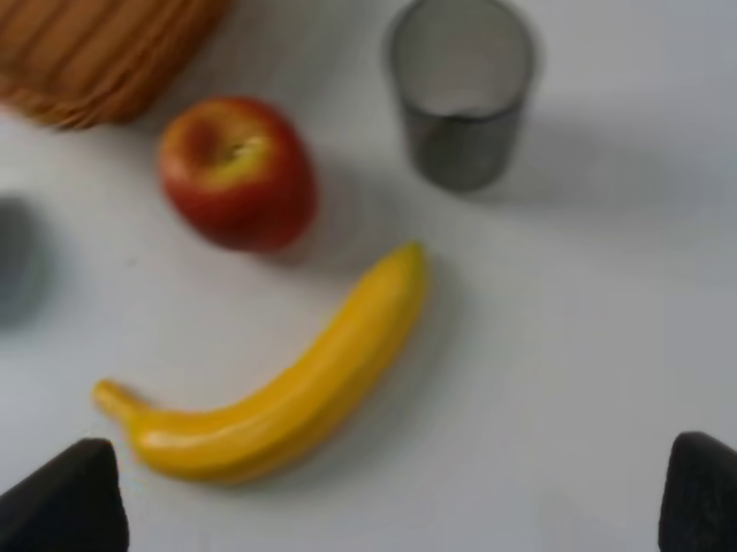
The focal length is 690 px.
Question: How far in the gripper's pointing direction does the apple @ <236, 170> lie beyond the fingertips, in millimetres?
Answer: 229 mm.

Question: Which way is the apple @ <236, 170> from the fingertips, left or right, and how far, in millimetres?
Answer: Left by 66 mm.

